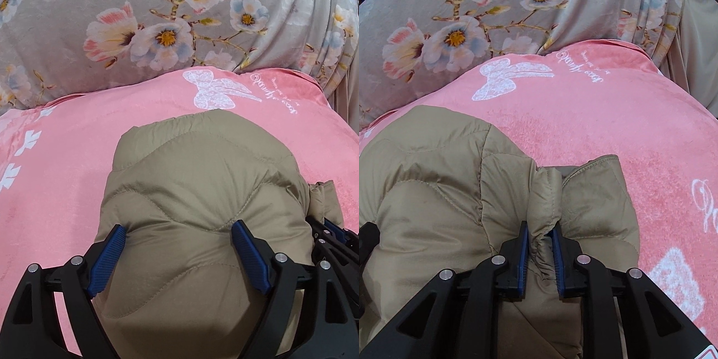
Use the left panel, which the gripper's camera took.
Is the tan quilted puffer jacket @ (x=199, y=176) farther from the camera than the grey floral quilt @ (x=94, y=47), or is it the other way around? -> The grey floral quilt
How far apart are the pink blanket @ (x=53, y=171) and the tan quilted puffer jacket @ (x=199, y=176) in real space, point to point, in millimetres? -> 328 millimetres
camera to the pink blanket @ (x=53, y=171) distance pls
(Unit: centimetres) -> 28.9 centimetres
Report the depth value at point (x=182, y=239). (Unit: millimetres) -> 102 millimetres
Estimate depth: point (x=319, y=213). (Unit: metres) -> 0.147 metres
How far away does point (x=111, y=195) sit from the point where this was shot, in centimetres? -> 13.5 centimetres
